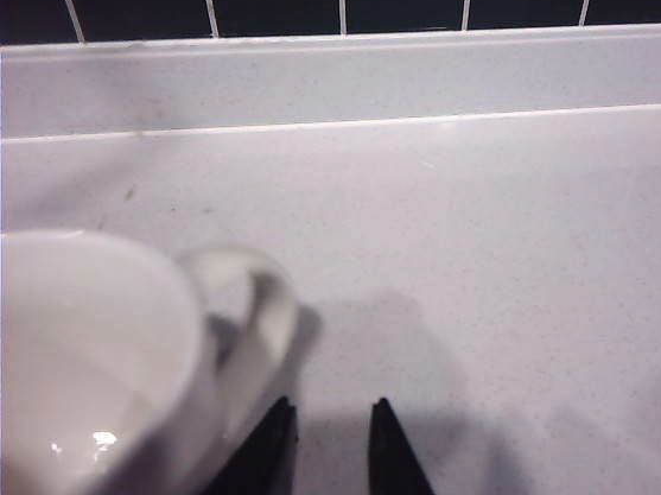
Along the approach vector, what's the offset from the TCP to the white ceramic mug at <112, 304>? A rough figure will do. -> Estimated 0.03 m.
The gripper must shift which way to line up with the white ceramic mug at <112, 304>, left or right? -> It's left for the white ceramic mug at <112, 304>.
